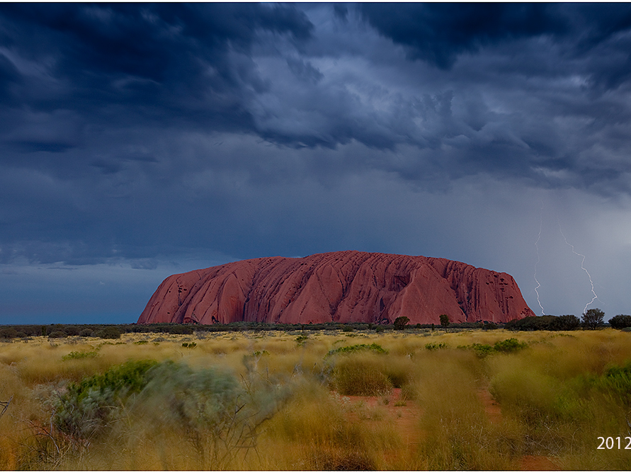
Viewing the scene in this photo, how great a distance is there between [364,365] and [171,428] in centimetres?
789

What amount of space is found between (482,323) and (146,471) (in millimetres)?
76362

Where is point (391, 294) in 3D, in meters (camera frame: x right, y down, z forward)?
(15.78, 12.24, 76.27)

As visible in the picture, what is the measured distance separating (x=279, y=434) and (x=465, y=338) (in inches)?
777

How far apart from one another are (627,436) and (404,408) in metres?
4.41

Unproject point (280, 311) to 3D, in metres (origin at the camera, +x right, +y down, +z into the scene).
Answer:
(-7.46, 16.25, 79.15)

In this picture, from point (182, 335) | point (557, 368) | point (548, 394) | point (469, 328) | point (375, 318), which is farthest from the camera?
point (375, 318)

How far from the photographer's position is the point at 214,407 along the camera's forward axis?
520 cm

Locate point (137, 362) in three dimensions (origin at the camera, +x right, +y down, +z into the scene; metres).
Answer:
(-3.32, 2.38, 6.99)

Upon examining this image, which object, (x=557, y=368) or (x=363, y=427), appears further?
(x=557, y=368)

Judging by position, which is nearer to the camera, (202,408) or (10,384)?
(202,408)

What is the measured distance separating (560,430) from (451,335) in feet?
75.0

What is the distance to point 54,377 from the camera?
12114 mm

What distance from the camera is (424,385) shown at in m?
8.76

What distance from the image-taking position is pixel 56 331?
148 feet

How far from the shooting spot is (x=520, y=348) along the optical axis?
47.6ft

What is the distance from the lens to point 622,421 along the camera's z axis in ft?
19.4

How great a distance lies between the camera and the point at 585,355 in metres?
10.9

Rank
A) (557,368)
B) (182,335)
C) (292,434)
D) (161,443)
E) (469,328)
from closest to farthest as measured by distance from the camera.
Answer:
(161,443), (292,434), (557,368), (182,335), (469,328)

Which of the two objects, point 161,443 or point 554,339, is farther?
point 554,339

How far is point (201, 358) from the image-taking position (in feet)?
24.7

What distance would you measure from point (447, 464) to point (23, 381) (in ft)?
41.2

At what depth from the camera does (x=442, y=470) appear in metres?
5.10
